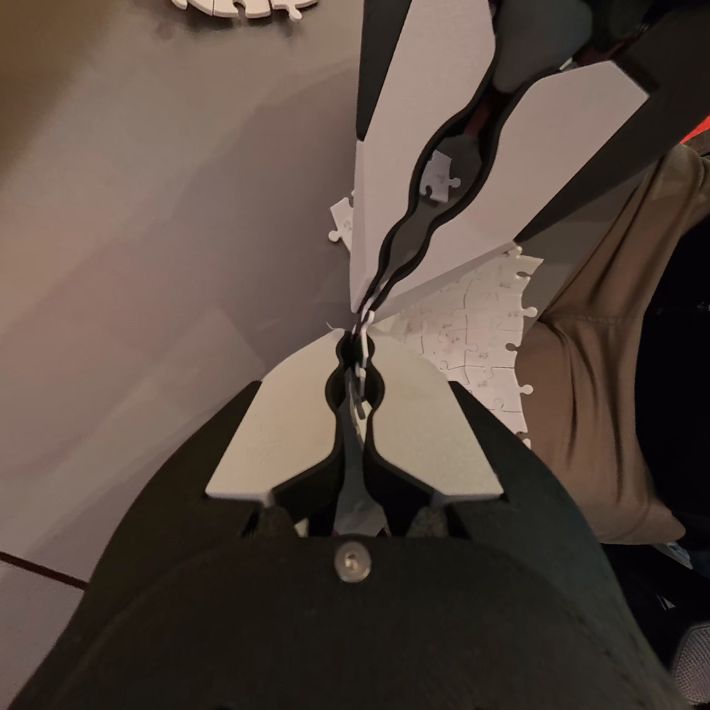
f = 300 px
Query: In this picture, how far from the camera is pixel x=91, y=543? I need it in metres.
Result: 0.143 m
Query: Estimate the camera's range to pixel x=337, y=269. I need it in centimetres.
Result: 16.6 cm
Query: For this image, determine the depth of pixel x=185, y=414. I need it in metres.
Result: 0.150 m
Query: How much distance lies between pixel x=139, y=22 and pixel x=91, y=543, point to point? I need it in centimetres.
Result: 23.2 cm
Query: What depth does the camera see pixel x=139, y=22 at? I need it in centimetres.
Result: 12.3 cm
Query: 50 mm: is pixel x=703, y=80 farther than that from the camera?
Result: yes
